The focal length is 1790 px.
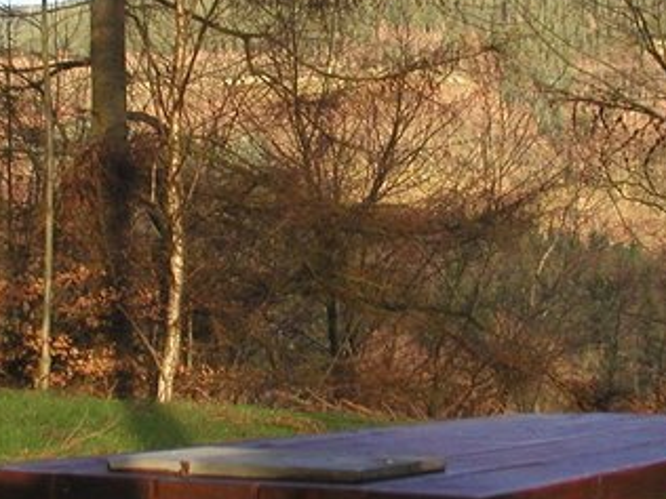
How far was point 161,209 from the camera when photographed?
608 inches

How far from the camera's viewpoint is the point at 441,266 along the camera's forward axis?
20205 mm

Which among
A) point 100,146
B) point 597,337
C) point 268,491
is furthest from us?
point 597,337

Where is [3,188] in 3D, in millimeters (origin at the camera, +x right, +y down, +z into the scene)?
(-3422, -633, 18374)

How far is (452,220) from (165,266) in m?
4.23

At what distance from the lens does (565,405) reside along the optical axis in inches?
746

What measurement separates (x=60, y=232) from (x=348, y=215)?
3.15m

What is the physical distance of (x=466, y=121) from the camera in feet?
70.2

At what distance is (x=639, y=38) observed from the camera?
638 inches

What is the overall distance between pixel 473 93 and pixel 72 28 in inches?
201

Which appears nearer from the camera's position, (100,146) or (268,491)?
(268,491)

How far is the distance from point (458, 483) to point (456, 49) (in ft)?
53.2

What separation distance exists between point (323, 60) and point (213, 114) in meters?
1.55

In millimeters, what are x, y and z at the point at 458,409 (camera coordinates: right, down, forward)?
(1278, 1638, 18428)

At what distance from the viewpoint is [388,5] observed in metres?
17.0

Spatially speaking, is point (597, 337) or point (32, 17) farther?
point (597, 337)

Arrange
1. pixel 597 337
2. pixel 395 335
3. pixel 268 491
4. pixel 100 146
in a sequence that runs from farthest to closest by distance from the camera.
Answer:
1. pixel 597 337
2. pixel 395 335
3. pixel 100 146
4. pixel 268 491

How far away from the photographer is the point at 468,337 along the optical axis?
19.3 meters

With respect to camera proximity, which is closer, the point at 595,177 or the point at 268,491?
the point at 268,491

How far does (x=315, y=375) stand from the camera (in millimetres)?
17501

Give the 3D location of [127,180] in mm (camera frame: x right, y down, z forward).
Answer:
(-1905, -644, 16462)

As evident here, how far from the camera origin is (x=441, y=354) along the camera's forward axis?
1922 cm

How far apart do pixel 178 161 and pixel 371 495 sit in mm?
12004
